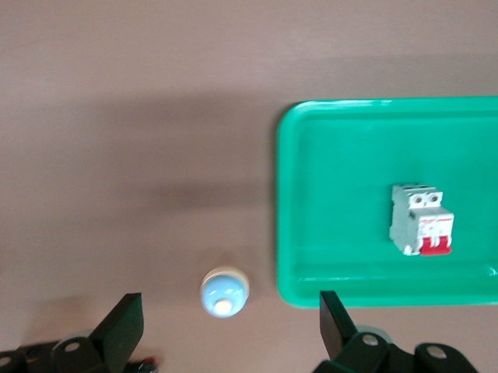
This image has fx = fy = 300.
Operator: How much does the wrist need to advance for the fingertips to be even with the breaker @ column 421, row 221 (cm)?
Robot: 15.1 cm
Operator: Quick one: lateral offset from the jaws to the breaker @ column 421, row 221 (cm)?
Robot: right by 19.2 cm
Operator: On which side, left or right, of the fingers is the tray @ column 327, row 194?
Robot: right
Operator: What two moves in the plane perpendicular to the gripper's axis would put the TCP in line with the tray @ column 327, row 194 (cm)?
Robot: right by 10.7 cm and up by 2.7 cm
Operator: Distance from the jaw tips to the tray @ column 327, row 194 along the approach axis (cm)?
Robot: 21.3 cm
